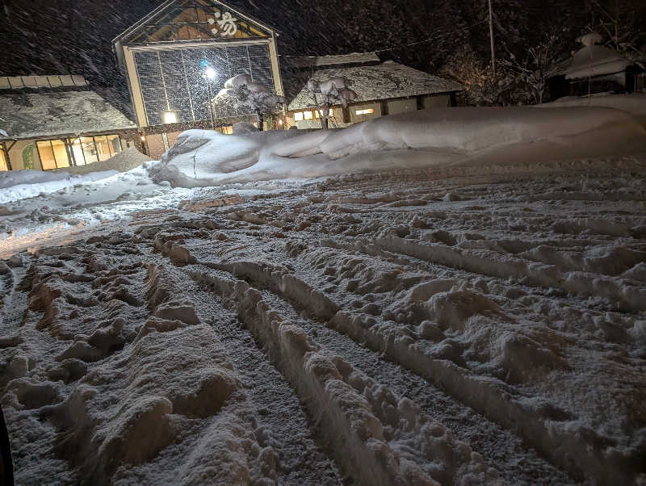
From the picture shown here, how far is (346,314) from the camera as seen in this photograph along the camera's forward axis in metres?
2.29

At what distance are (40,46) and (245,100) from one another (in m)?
17.3

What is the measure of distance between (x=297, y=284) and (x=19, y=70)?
2701 centimetres

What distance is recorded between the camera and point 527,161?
22.1 feet

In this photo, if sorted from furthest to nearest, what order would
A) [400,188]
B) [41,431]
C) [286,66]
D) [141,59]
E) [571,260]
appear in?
[286,66] → [141,59] → [400,188] → [571,260] → [41,431]

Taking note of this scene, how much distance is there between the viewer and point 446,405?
1.58 metres

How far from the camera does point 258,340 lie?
2264 mm

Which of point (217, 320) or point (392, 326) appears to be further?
point (217, 320)

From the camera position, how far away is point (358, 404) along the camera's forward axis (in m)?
1.53

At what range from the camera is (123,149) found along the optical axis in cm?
2139

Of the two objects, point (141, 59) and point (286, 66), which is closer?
point (141, 59)

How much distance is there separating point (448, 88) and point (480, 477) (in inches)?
1062

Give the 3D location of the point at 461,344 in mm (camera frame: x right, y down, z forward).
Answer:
(680, 498, 1872)

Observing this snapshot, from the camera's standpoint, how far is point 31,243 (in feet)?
20.5

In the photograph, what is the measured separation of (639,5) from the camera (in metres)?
25.6

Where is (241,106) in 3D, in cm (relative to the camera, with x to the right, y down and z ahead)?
(-412, -683, 1914)

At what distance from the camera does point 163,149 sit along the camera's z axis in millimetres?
21359

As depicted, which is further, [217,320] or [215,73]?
[215,73]

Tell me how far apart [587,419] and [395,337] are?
2.82 feet

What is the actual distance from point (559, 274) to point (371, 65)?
1081 inches

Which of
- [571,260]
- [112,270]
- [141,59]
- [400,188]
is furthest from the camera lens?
[141,59]

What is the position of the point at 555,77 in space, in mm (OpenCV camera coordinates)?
(12348, -8753, 20203)

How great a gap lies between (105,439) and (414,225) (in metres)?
3.13
